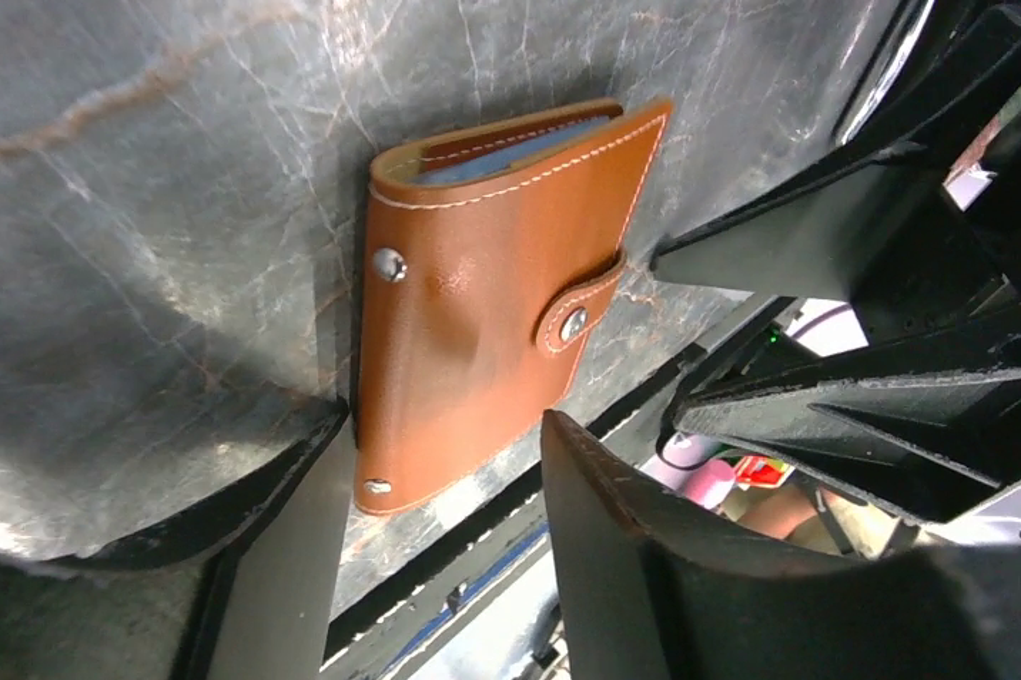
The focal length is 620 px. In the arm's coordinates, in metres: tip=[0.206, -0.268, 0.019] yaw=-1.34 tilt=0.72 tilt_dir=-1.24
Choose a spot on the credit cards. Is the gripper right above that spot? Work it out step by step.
Credit cards: at (501, 160)
Where the gripper would land: (441, 419)
Offset right in the picture ≈ 0.017 m
Offset up in the picture ≈ 0.061 m
Picture right, in the arm's axes = (cos(yaw), sin(yaw)) = (cos(-1.34), sin(-1.34)) = (0.229, -0.973)
Picture up, in the arm's axes = (-sin(yaw), cos(yaw)) = (0.973, 0.229)
Move = offset right × picture right + offset up × picture up = 0.017 × (0.229, -0.973) + 0.061 × (0.973, 0.229) = (0.063, -0.003) m
Goal = tip + move = (0.206, -0.268) + (0.063, -0.003) = (0.269, -0.271) m
Distance to move = √(0.063² + (-0.003)²) = 0.063 m
Lined up (within 0.02 m)? 0.063 ≥ 0.02, so no
